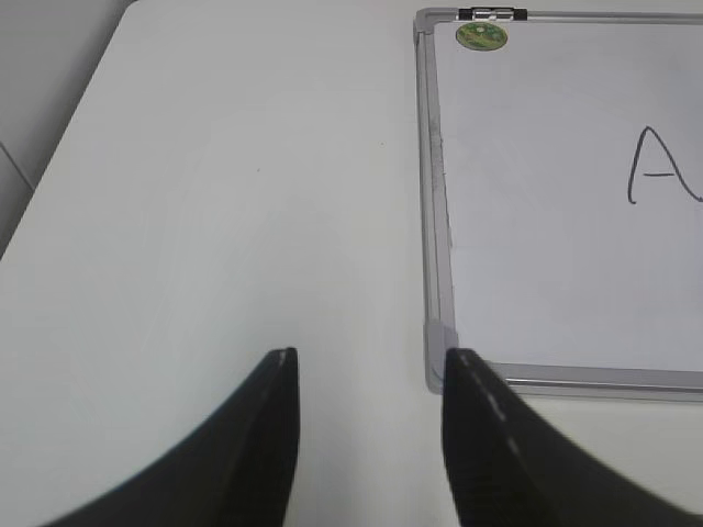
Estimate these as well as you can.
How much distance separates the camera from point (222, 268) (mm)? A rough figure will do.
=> approximately 399 millimeters
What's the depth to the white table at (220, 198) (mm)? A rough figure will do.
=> approximately 441 millimeters
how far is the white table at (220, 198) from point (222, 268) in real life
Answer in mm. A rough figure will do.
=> approximately 71 millimeters
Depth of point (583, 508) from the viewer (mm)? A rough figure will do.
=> approximately 63 millimeters
